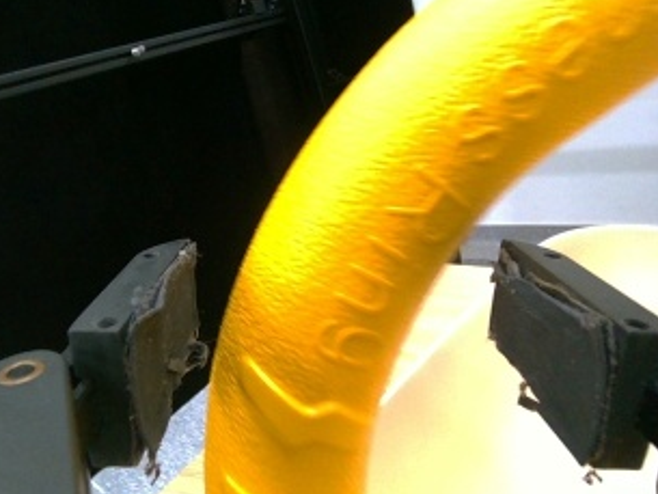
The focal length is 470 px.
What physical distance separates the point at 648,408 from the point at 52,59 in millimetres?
1110

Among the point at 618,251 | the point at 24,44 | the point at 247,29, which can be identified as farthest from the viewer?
the point at 247,29

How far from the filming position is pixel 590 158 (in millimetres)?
1570

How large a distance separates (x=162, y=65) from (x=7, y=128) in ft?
1.230

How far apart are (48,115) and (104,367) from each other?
1.035 m

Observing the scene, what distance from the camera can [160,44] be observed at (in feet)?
3.339

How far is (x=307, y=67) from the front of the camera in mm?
1347

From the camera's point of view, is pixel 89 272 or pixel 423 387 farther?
pixel 89 272

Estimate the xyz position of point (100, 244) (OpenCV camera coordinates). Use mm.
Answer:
(-514, -5, 1026)

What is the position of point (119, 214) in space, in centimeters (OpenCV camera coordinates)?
(-48.1, -7.5, 105.2)

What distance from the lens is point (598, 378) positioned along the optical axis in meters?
0.074

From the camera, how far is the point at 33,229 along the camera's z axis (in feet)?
3.024

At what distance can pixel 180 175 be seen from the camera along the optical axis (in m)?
1.155

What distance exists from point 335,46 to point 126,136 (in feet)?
2.096

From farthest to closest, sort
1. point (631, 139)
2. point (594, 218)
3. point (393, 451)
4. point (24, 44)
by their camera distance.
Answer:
point (594, 218) → point (631, 139) → point (24, 44) → point (393, 451)

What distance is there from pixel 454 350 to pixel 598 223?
1690 millimetres

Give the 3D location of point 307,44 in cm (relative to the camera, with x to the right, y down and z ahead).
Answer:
(-6.1, -56.5, 129.7)

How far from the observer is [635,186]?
1.534 meters

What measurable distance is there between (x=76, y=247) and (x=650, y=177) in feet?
5.365

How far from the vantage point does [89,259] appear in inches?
39.80

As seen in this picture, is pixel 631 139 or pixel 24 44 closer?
pixel 24 44

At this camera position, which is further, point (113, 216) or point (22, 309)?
point (113, 216)

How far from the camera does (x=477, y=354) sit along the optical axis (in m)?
0.226
